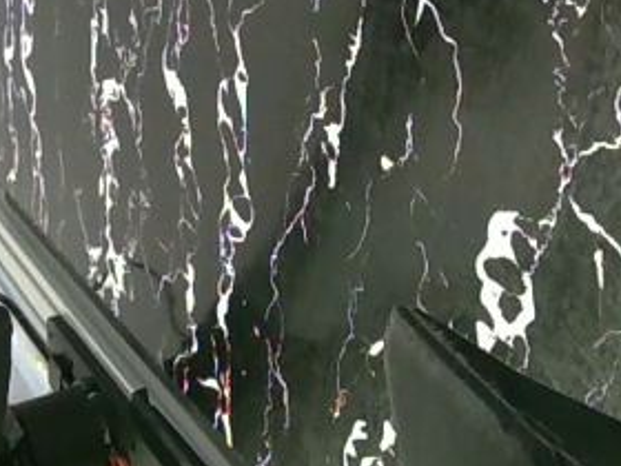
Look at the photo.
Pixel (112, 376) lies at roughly 22.6 in from the camera.
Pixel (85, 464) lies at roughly 22.2 in from the camera.
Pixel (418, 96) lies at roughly 11.9 in from the camera.
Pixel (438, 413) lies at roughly 4.7 in from the camera.
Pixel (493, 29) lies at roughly 10.7 in from the camera.
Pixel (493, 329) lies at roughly 11.7 in from the camera.
